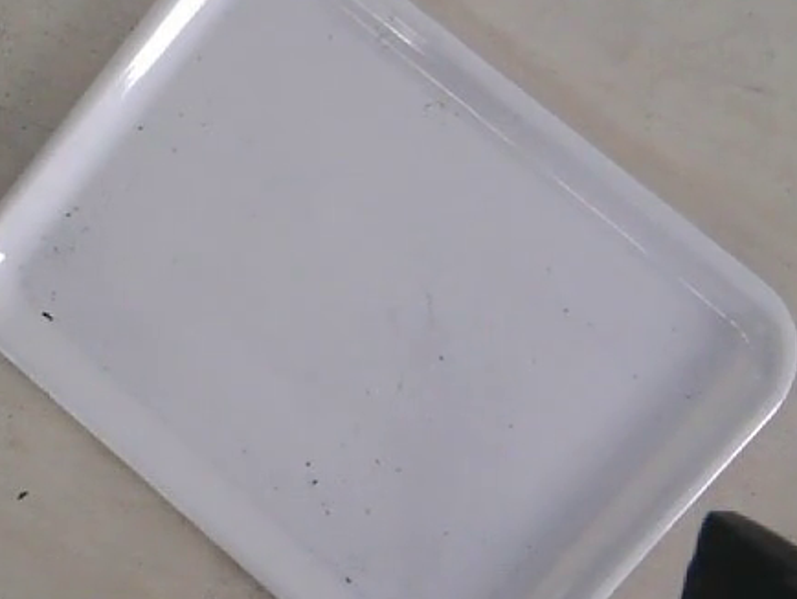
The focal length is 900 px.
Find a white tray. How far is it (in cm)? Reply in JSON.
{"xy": [406, 346], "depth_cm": 33.0}
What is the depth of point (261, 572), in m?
0.334
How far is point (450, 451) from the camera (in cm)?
32.9
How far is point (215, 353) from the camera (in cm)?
34.0
